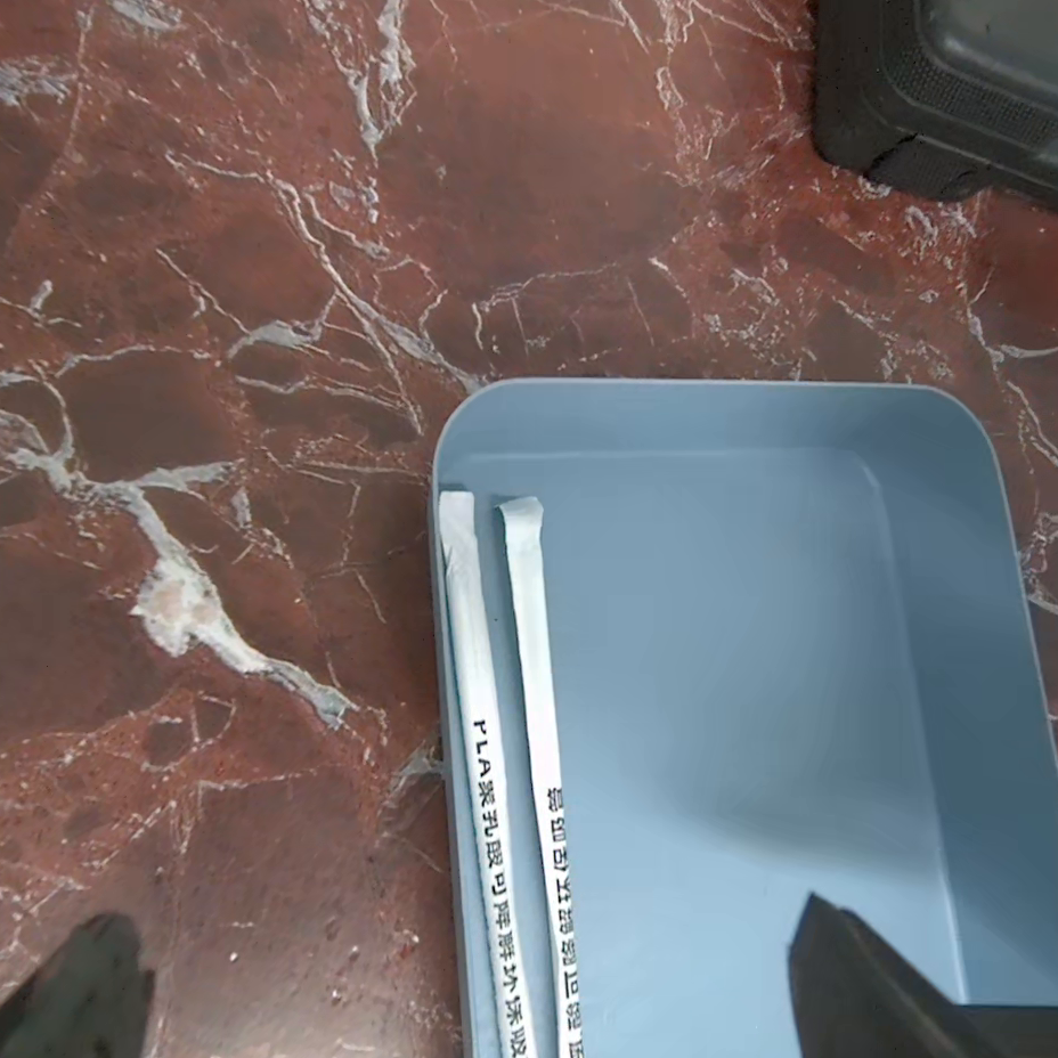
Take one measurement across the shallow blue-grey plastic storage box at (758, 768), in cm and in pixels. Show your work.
Real size ≈ 16.3 cm
Edges: (513, 822), (1044, 707)
Apparent size = √((1044 - 513)² + (822 - 707)²) = 543 px
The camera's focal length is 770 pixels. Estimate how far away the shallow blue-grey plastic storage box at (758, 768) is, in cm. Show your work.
Distance from the camera = focal length × real size / apparent size = 770 × 16.3 / 543 = 23.1 cm
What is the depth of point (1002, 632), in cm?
23.7
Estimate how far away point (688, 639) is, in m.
0.244
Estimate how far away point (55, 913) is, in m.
0.191
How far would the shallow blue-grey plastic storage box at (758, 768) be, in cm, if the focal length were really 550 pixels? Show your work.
Distance from the camera = focal length × real size / apparent size = 550 × 16.3 / 543 = 16.5 cm
